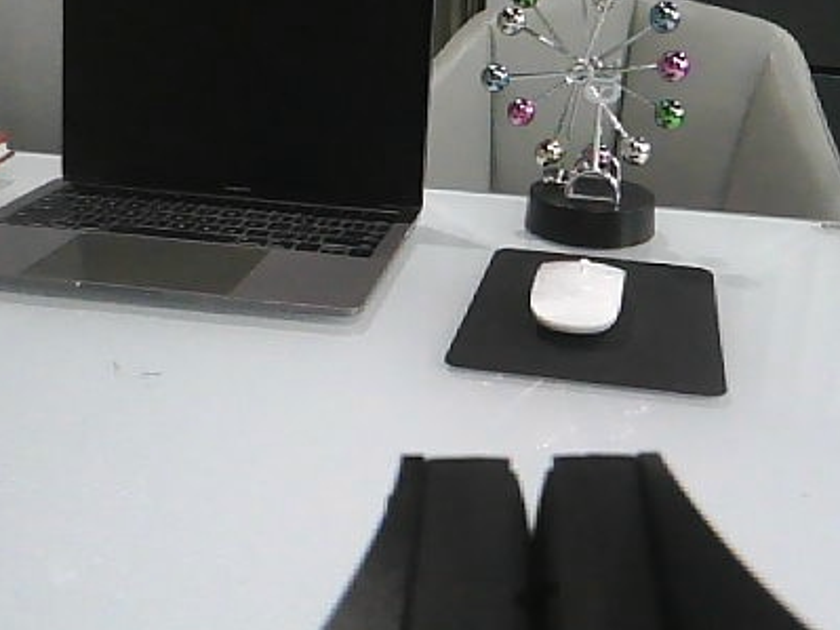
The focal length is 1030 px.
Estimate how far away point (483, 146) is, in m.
1.066
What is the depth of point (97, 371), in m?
0.571
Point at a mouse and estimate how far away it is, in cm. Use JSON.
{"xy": [573, 293], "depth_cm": 65.7}
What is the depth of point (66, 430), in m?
0.511
